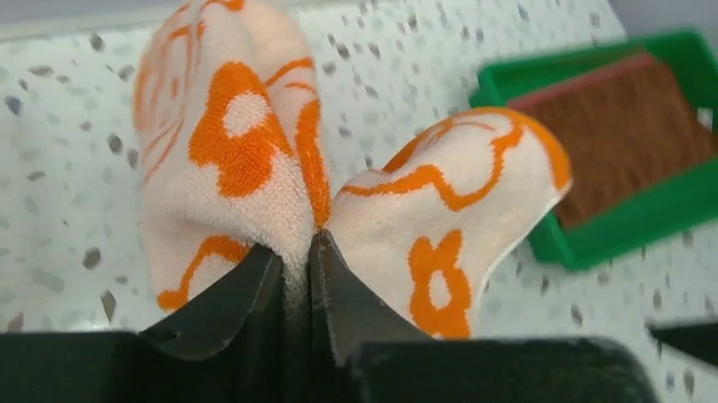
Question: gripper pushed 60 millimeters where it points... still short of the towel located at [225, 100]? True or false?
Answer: false

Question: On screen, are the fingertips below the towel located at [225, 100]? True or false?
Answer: true

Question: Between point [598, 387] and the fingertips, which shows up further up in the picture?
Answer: the fingertips

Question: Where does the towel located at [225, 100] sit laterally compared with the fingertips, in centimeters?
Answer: 2.1 centimeters left

